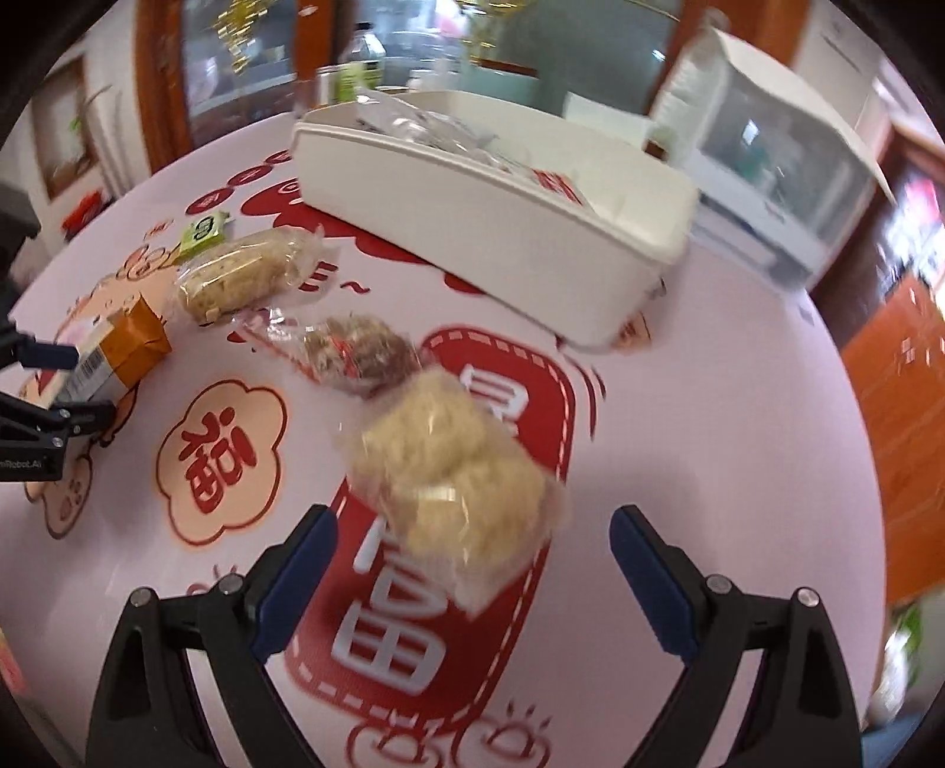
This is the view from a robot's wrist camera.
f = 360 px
To grasp the wrapped puffy snack at pixel column 448, row 466, the gripper must open about 8.7 cm.
Measured from the camera, the closer of the wrapped puffy snack at pixel column 448, row 466 and the white tray at pixel column 502, row 236 is the wrapped puffy snack.
